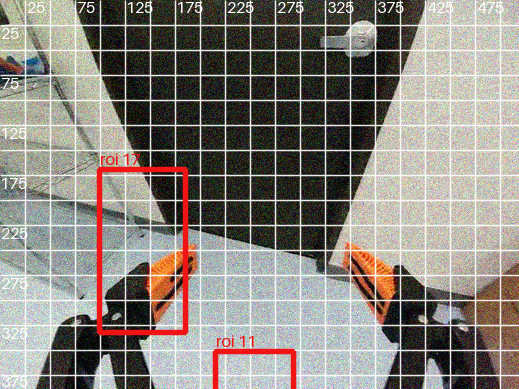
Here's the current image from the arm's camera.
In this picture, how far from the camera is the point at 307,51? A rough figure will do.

About 58 centimeters.

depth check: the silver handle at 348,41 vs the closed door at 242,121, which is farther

The closed door.

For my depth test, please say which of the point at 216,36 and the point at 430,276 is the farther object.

The point at 430,276.

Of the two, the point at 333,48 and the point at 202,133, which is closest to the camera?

The point at 333,48.

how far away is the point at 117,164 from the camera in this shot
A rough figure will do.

About 105 centimeters.

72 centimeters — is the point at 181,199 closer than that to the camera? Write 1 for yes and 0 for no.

0

